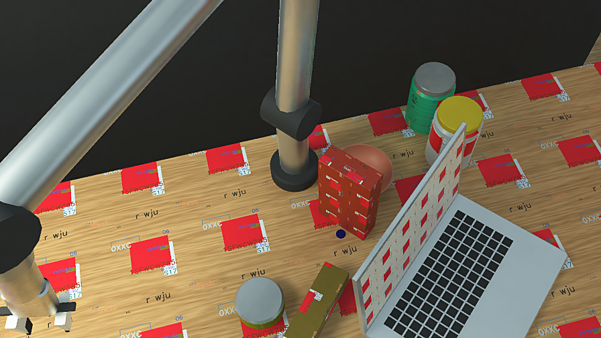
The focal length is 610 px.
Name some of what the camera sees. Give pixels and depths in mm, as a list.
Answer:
- laptop (453, 265): 1075 mm
- jar (449, 123): 1079 mm
- can (259, 302): 1026 mm

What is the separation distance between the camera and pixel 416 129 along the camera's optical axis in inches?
48.41

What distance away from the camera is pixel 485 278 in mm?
1062

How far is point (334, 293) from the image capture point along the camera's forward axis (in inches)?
40.41

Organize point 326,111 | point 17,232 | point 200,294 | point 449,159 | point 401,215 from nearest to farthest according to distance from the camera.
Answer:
point 17,232 < point 401,215 < point 449,159 < point 200,294 < point 326,111

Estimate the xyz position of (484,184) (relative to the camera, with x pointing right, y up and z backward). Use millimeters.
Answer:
(354, -29, -1176)

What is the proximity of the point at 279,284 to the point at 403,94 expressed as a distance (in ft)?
2.853

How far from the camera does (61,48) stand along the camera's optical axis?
131.0cm

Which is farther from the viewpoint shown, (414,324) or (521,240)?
(521,240)

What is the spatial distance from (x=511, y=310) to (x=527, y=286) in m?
0.055

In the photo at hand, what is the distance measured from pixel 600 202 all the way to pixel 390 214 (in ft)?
1.301

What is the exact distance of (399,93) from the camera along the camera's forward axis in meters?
1.757

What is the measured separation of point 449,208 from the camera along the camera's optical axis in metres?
1.136

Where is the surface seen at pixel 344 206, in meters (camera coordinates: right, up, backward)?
(0.076, -0.066, -1.064)

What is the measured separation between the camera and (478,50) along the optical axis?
5.522ft

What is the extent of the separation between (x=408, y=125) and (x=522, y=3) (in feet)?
1.901

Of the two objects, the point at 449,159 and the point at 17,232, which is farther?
the point at 449,159

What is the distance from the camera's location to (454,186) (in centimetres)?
110.0
